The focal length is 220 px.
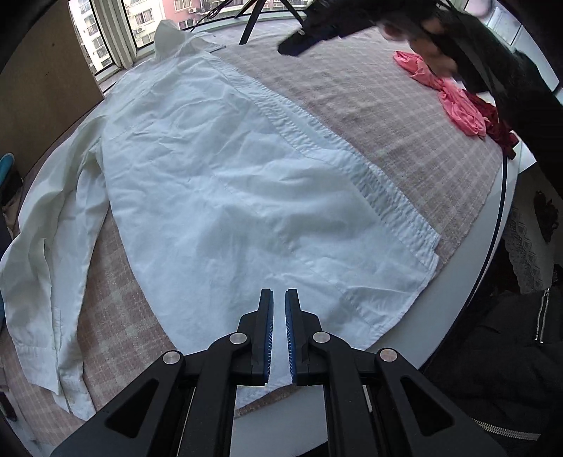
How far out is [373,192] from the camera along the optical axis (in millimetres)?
190

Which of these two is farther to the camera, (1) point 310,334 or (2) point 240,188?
(2) point 240,188

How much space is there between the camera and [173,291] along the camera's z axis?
15.5 centimetres

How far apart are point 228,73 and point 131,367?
39.4 cm

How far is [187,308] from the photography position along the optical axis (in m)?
0.151

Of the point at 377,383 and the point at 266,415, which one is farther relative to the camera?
the point at 266,415

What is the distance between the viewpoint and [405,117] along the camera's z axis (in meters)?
0.258

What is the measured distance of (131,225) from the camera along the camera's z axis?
16.9 cm

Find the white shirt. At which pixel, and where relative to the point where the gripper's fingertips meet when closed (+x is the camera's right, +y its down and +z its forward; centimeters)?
(225, 183), offset (-4.7, -8.5, 5.7)

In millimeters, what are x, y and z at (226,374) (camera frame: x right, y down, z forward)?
(-17, 45, 60)

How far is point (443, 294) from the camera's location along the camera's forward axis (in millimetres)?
178

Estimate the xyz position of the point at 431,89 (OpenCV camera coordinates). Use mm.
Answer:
(353, -348, 315)

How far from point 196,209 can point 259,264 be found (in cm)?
7.4

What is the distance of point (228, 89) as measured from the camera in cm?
23.5

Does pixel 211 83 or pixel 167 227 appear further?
pixel 211 83

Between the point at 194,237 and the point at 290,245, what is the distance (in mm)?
78

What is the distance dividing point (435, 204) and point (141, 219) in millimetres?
319

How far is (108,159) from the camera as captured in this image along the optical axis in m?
0.180

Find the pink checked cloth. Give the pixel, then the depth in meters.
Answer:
(405, 134), 0.244 meters
